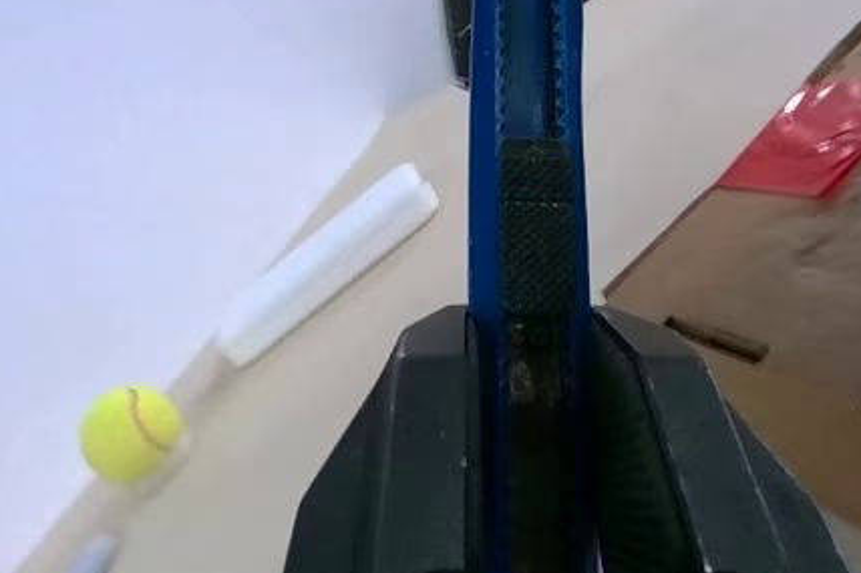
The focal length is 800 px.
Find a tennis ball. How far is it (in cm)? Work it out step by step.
Position in the image: (131, 427)
Edges: (105, 395), (154, 469)
Size in pixels = √((154 - 105)² + (469 - 395)²) = 89 px
Real size ≈ 5.8 cm
Depth = focal length × real size / size in pixels = 800 × 5.8 / 89 = 52.1 cm
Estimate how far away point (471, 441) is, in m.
0.07
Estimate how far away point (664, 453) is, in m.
0.07
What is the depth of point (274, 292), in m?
0.54
